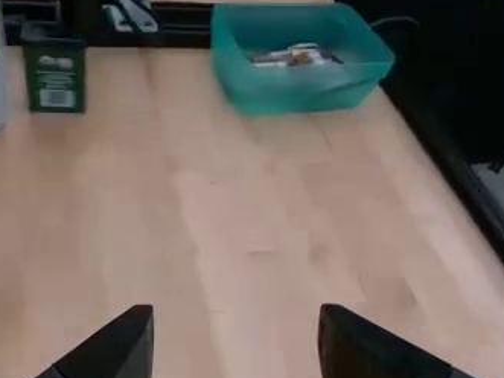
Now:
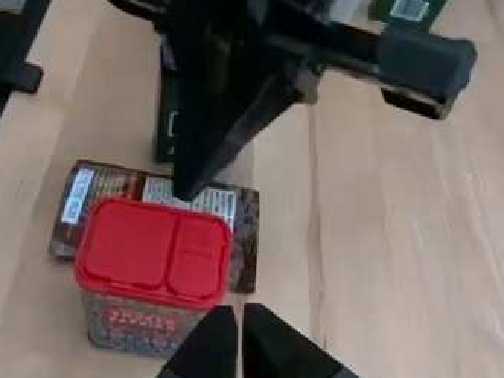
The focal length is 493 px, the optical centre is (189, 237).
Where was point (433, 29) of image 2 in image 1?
[87, 109]
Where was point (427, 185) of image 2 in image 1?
[68, 270]
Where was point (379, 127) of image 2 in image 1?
[27, 221]
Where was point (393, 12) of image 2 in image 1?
[43, 103]
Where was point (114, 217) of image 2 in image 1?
out of view
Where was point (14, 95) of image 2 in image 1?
out of view
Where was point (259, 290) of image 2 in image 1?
out of view
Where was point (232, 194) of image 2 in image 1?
out of view
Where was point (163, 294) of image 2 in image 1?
out of view
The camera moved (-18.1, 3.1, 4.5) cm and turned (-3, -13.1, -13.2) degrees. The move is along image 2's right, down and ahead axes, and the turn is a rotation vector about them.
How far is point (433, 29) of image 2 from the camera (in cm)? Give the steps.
Match in image 1: (87, 109)
Lens distortion: small
Corrected for the turn = (87, 109) rotated by (3, 13.1, 13.2) degrees = (234, 76)
Parallax in x = 234 - 433 = -199 px
Pixels from centre = 234 - 189 = 45 px
Depth = (focal length * move right - pixels from centre * move ahead) / parallax = (493 * (-18.1) - 45 * 4.5) / (-199) = (-8923.3 - 202.5) / (-199) = -9125.8 / (-199) = 45.9 cm
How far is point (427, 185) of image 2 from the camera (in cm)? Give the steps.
Match in image 1: (68, 270)
Lens distortion: small
Corrected for the turn = (68, 270) rotated by (3, 13.1, 13.2) degrees = (181, 229)
Parallax in x = 181 - 427 = -246 px
Pixels from centre = 181 - 189 = -8 px
Depth = (focal length * move right - pixels from centre * move ahead) / parallax = (493 * (-18.1) - (-8) * 4.5) / (-246) = (-8923.3 - (-36)) / (-246) = -8887.3 / (-246) = 36.1 cm
